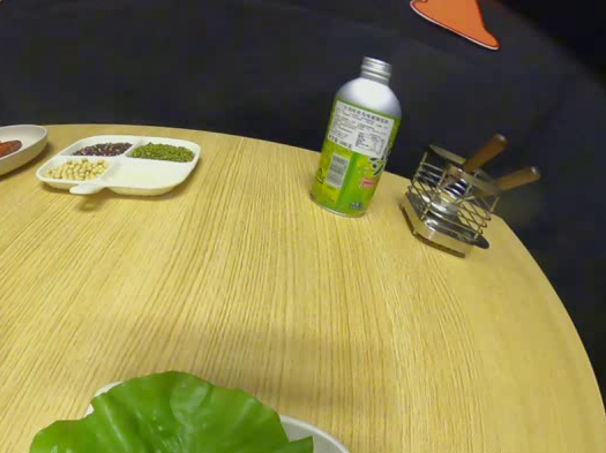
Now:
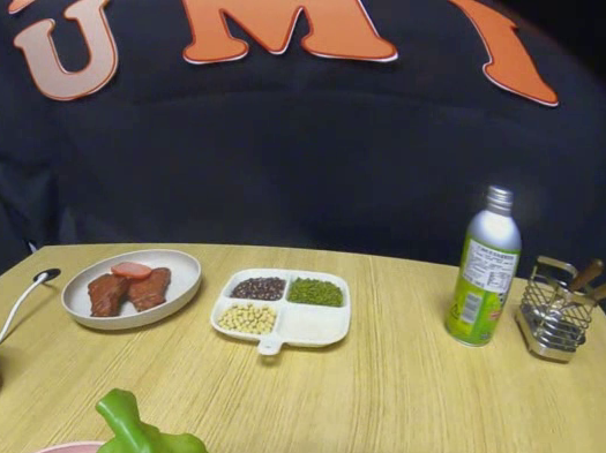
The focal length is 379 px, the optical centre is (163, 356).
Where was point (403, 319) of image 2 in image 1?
[260, 183]
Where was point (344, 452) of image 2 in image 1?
[150, 293]
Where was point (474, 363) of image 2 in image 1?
[341, 231]
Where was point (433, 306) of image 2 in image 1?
[300, 178]
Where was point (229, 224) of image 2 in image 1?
[100, 108]
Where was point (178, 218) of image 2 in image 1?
[51, 105]
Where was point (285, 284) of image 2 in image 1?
[132, 146]
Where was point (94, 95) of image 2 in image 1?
out of view
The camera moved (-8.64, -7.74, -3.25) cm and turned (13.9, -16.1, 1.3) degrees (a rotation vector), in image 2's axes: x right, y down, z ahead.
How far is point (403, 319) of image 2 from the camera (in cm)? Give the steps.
Same point in image 1: (260, 183)
Lens distortion: too large to triangulate
Depth ≈ 37.8 cm
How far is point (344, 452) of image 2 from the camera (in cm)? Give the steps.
Same point in image 1: (150, 293)
Lens distortion: too large to triangulate
Depth ≈ 27.3 cm
